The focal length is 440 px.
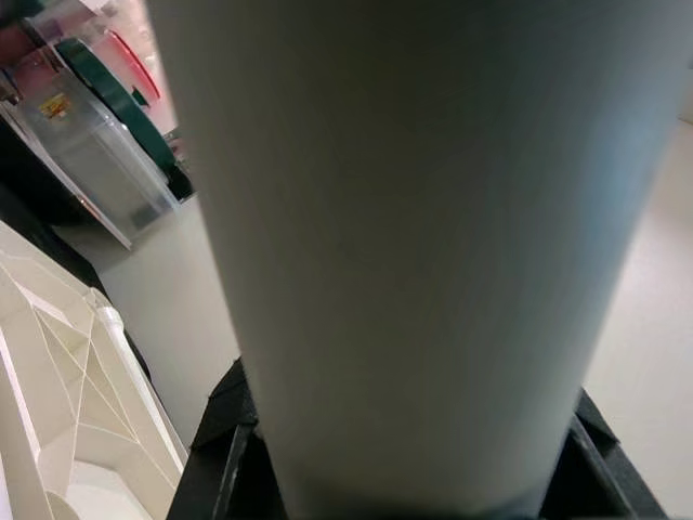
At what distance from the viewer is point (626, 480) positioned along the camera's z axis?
0.217 ft

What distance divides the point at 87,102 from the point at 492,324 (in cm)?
100.4

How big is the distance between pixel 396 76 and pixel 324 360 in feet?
0.115

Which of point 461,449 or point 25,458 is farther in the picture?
point 25,458

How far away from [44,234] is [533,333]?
0.973m

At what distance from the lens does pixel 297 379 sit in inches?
2.40

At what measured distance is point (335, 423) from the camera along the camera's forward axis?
62 mm

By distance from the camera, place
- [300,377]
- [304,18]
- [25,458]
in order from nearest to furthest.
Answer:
[304,18] → [300,377] → [25,458]

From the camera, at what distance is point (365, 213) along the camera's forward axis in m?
0.048

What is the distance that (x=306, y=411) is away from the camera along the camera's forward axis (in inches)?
2.48

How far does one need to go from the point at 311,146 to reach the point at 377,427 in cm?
3.9

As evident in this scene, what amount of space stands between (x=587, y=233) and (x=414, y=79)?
27 mm

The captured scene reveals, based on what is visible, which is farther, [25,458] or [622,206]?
[25,458]

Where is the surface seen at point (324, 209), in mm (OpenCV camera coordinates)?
(-2, -6, 48)

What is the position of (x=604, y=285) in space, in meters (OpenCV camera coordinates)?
(0.033, 0.003, 0.056)

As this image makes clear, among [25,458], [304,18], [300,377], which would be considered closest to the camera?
[304,18]

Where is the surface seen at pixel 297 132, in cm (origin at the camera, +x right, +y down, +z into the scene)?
(-0.5, -1.3, 4.5)

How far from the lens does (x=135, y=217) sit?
972mm

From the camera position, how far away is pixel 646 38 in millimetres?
43

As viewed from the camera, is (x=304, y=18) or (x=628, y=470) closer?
(x=304, y=18)

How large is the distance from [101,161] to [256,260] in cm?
93.9

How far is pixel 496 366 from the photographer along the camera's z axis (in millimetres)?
55

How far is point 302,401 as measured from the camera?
2.46 inches
